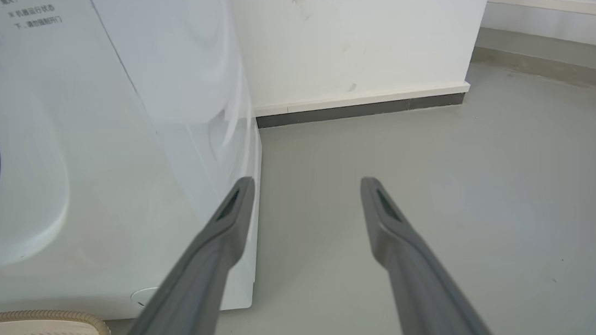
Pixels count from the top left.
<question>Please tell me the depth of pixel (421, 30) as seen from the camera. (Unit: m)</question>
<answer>0.749 m</answer>
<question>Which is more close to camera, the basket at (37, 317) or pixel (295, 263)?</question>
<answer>the basket at (37, 317)</answer>
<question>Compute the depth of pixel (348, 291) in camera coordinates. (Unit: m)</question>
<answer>0.484 m</answer>
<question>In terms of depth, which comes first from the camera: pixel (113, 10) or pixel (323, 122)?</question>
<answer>pixel (113, 10)</answer>
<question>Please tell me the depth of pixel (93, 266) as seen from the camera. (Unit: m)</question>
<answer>0.337 m</answer>
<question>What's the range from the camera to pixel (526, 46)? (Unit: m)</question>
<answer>1.067 m</answer>
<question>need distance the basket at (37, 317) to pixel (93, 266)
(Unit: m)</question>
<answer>0.135 m</answer>
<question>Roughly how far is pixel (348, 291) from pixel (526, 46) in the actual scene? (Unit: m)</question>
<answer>1.264 m</answer>
